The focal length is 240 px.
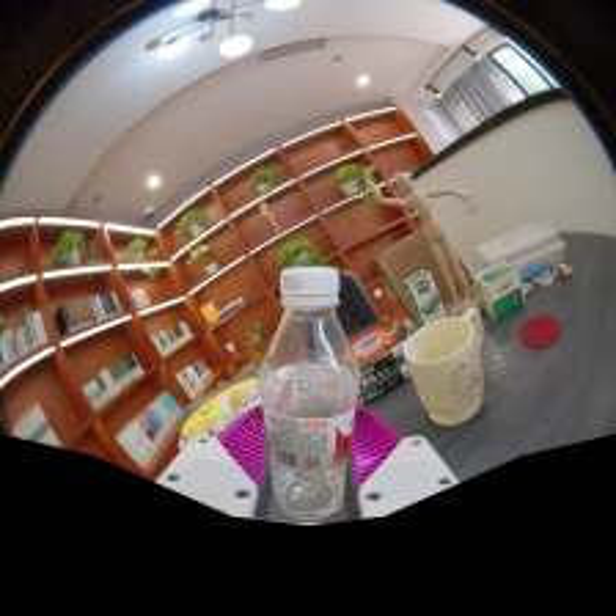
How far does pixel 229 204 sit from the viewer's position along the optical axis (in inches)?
91.56

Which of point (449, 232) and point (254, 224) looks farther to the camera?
point (254, 224)

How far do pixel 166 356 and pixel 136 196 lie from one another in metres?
1.68

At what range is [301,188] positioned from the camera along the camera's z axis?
7.190ft

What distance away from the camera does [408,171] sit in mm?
2261

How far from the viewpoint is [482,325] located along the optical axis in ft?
1.22

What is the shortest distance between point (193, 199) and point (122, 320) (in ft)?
4.85

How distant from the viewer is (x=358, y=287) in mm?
1003

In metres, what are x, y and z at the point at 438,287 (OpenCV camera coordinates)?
(0.606, -0.093, 1.009)

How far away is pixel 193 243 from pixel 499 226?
2.55 metres

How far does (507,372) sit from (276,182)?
8.080ft

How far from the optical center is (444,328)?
269 mm

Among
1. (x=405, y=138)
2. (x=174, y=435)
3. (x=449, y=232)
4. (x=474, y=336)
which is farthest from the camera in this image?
(x=405, y=138)

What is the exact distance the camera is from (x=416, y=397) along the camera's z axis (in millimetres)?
327

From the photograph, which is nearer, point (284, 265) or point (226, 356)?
point (284, 265)

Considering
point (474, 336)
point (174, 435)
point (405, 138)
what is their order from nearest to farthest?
point (474, 336)
point (174, 435)
point (405, 138)

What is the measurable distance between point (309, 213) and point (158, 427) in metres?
2.37

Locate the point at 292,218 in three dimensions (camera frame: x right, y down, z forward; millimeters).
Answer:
(-166, -915, 2370)

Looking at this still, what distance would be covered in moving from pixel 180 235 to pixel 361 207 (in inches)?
78.21

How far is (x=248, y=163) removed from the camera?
82.67 inches

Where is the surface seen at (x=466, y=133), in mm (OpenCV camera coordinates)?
(585, -647, 548)

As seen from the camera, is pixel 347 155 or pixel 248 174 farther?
pixel 248 174

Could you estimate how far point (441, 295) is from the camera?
101.1cm
